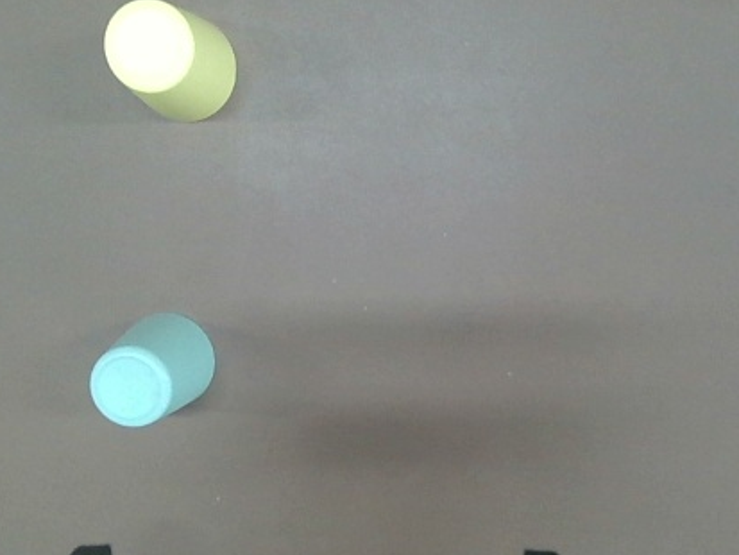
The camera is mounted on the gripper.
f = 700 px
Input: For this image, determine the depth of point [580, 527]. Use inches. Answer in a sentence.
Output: From the lens, point [580, 527] is about 21.8 in away.
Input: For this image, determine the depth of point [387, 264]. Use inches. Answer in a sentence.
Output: From the lens, point [387, 264] is about 21.0 in away.
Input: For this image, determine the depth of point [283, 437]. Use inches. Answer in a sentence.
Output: From the lens, point [283, 437] is about 21.7 in away.
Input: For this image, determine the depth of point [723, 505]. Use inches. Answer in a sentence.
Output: From the lens, point [723, 505] is about 21.6 in away.
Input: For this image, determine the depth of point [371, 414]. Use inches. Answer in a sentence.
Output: From the lens, point [371, 414] is about 21.5 in away.
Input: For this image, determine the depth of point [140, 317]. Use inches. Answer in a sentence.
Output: From the lens, point [140, 317] is about 21.4 in away.
